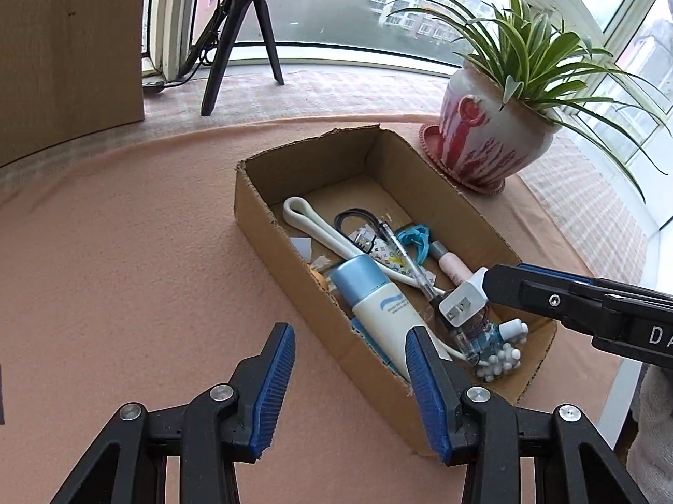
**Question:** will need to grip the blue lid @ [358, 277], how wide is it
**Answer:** 35 mm

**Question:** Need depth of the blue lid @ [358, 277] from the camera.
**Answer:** 224 mm

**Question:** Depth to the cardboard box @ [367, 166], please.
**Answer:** 343 mm

